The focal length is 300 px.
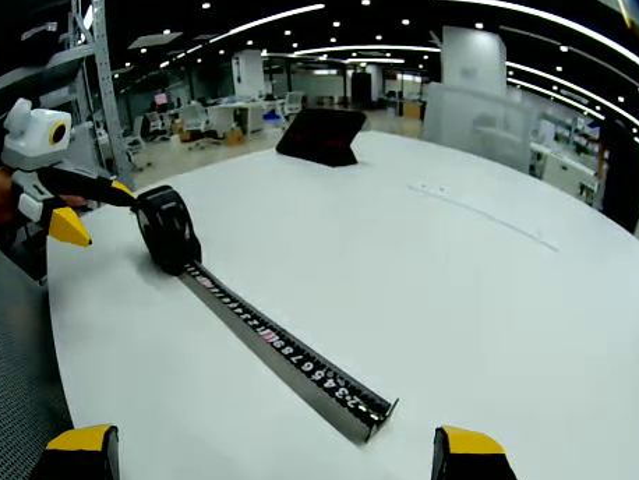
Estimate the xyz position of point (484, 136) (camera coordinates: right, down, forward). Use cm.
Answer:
(66.0, -42.7, 99.0)

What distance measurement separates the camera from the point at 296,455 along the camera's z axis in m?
0.137

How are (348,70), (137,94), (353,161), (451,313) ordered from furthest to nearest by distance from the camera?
1. (348,70)
2. (137,94)
3. (353,161)
4. (451,313)

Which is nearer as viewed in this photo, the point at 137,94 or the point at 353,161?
the point at 353,161

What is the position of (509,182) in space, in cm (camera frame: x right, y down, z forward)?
(47.0, -15.7, 60.9)

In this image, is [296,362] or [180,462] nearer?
[180,462]

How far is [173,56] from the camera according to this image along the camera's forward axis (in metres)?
4.661

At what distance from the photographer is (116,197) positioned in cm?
27.8

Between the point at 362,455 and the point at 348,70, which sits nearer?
the point at 362,455

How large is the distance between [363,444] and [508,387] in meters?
0.127

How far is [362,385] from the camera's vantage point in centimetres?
16.9

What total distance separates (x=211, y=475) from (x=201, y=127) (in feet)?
17.078

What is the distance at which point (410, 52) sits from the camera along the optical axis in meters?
4.762

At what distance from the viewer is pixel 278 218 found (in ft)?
1.247

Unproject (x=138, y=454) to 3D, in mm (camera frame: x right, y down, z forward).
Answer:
(-108, 130, 120)

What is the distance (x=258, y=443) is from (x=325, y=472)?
44 millimetres

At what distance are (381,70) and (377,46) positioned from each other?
0.533 metres

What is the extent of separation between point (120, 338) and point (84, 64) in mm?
1412

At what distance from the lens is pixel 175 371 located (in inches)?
7.06

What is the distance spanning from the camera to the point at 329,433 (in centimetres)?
15.0

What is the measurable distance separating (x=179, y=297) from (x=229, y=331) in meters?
0.070

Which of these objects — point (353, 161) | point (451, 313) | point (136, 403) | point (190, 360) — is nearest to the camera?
point (136, 403)

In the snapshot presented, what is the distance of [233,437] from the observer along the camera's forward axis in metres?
0.143
